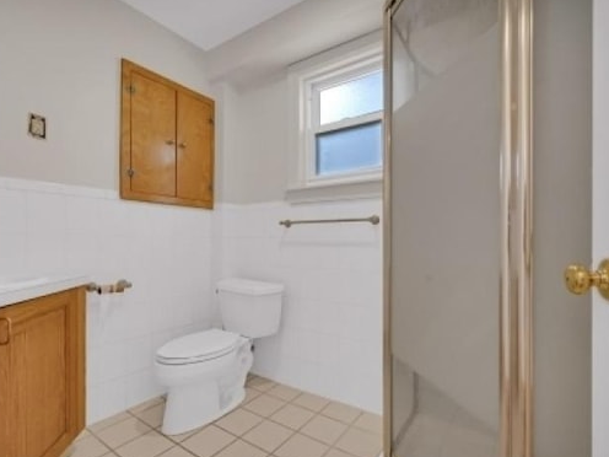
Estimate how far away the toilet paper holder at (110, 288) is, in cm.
154.6
